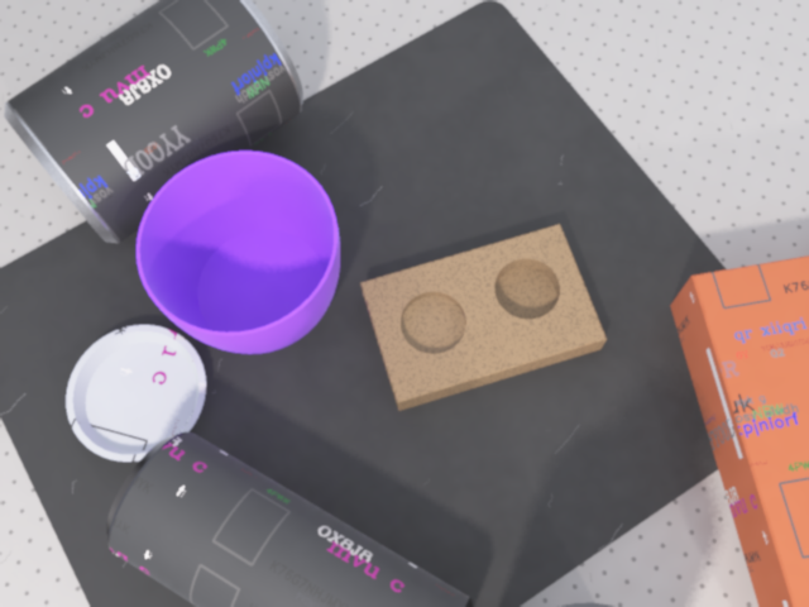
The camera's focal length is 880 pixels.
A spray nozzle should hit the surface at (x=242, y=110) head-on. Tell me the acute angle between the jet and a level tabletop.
21°.

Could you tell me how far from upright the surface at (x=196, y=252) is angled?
19°.

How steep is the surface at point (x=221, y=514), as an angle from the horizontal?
14°.

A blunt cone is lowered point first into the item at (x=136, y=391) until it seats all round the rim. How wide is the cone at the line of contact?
0.054 m.

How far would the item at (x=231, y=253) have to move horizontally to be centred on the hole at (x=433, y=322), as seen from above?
0.079 m.

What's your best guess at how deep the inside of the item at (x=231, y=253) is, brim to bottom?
0.052 m.

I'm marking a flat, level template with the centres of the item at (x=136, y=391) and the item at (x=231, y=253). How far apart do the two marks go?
0.070 m.

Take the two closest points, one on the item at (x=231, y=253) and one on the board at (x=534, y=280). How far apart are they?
0.011 m.

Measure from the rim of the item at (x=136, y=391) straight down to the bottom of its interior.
0.007 m.

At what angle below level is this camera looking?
69°.

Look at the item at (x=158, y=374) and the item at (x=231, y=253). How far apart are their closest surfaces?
0.008 m.

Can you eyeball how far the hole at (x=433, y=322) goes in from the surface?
0.005 m.

